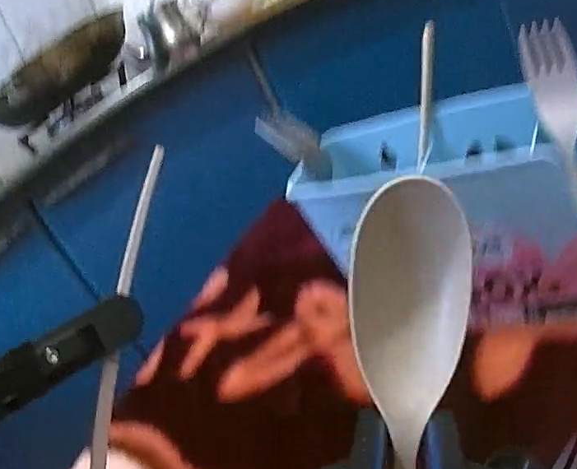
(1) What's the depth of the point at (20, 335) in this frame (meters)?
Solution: 0.695 m
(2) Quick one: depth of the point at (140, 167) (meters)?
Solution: 0.707 m
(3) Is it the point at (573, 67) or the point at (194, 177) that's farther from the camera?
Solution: the point at (194, 177)
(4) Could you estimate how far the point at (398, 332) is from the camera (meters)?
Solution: 0.118 m
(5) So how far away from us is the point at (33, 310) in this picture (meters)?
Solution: 0.696 m
